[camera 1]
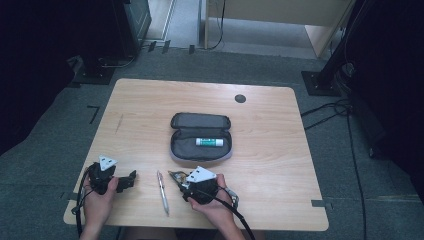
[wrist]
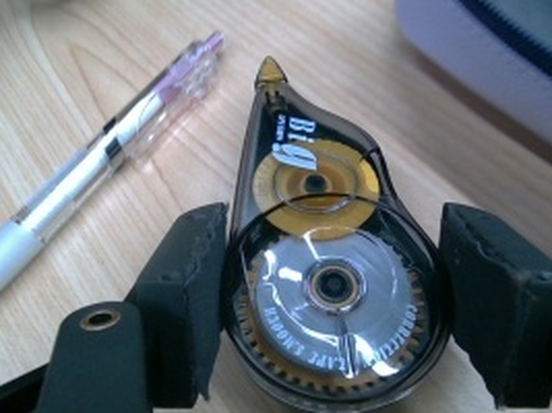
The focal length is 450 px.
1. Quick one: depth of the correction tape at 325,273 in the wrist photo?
About 88 millimeters.
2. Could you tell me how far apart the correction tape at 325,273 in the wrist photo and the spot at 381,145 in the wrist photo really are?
About 68 millimeters.
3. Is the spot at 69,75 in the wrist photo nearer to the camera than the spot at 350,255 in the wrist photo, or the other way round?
The spot at 350,255 in the wrist photo.
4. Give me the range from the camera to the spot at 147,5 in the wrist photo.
About 191 millimeters.
